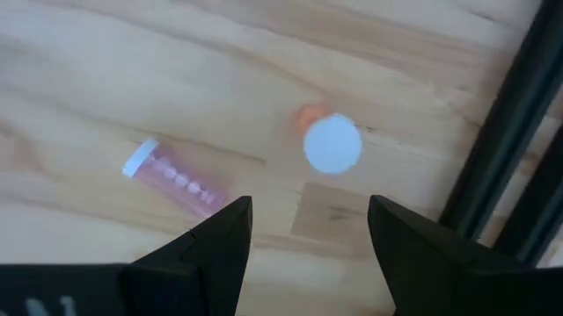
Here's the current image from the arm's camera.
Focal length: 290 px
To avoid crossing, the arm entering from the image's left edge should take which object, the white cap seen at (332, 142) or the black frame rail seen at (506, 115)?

The white cap

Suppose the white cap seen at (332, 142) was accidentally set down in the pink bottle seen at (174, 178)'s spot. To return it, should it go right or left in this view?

Right

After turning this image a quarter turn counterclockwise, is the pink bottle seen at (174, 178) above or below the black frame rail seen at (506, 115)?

Below

